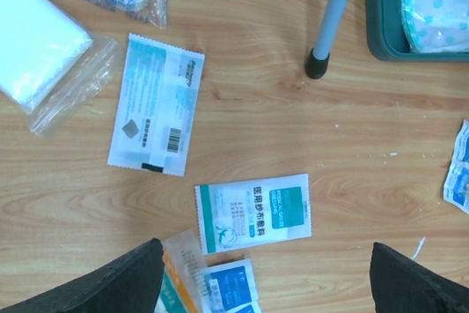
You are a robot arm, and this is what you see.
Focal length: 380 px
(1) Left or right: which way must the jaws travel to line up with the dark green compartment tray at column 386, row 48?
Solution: Right
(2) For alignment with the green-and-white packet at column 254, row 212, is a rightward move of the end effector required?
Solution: No
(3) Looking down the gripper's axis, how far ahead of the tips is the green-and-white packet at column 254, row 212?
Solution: 12.9 centimeters
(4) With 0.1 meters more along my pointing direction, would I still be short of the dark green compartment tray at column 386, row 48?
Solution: Yes
